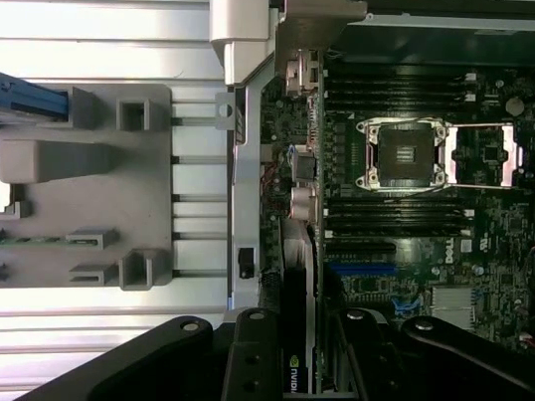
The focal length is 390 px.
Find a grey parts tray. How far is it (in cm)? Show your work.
Pixel: (86, 221)
Opposite edges: (68, 86), (68, 286)
Size in pixels = 286 - 86 = 200 px
Real size ~ 20.1 cm
Depth = focal length * real size / size in pixels = 390 * 20.1 / 200 = 39.2 cm
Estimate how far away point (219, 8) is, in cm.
24.0
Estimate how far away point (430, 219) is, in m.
0.401
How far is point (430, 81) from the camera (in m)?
0.395
